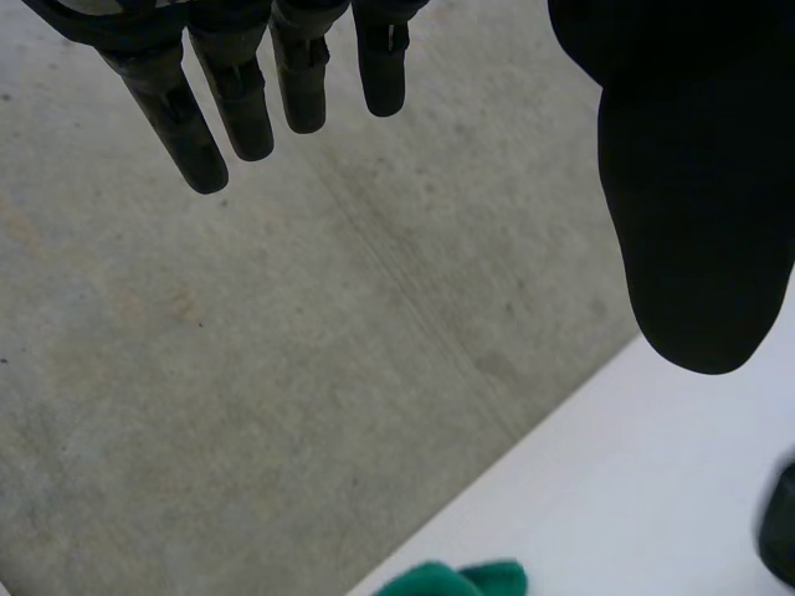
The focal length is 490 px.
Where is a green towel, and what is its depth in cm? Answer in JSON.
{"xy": [503, 577], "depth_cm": 38.2}
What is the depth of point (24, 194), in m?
0.586
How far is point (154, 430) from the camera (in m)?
0.581
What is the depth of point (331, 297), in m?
0.642
